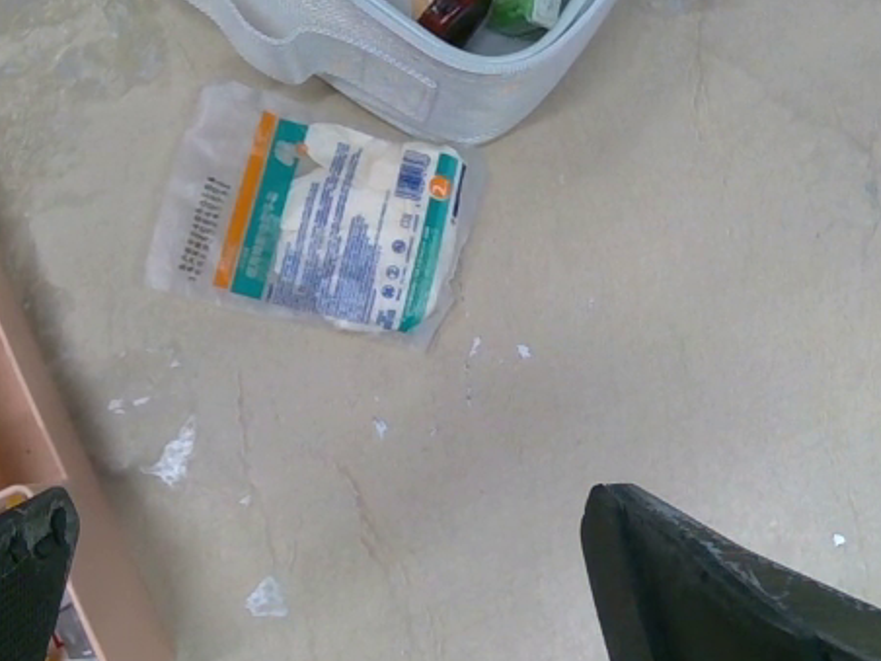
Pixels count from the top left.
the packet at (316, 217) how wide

~0.088 meters

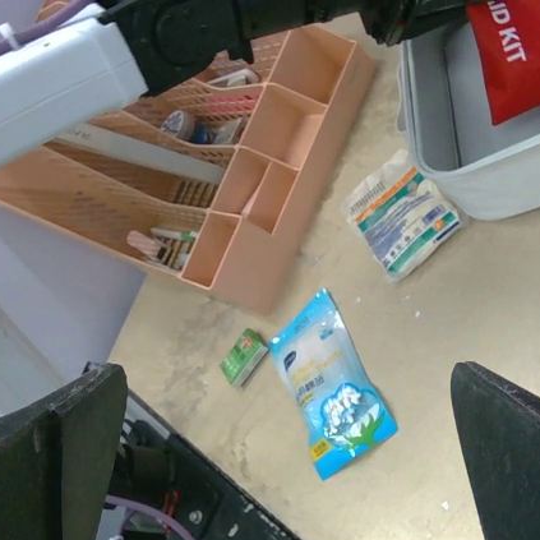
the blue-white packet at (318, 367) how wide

~0.074 meters

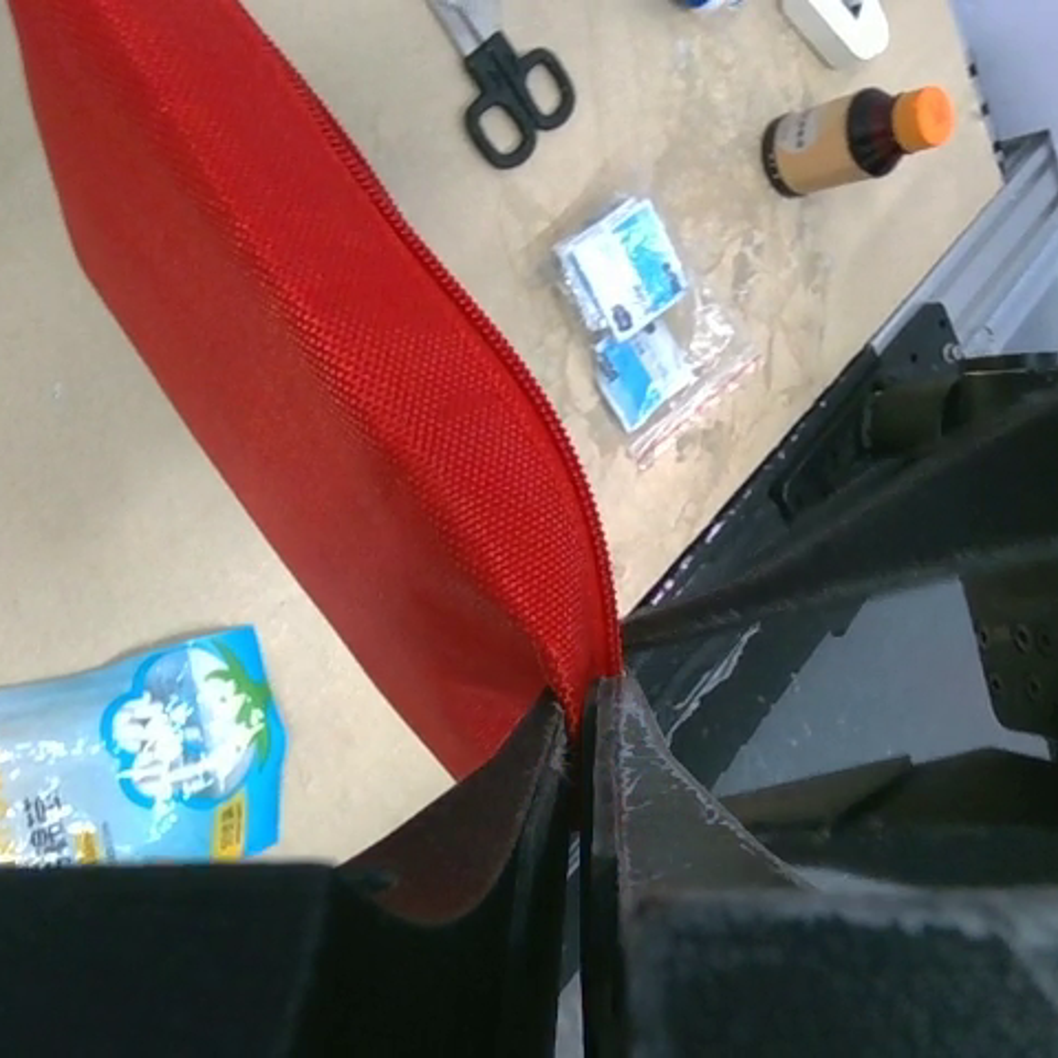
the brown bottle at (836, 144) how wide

~0.041 meters

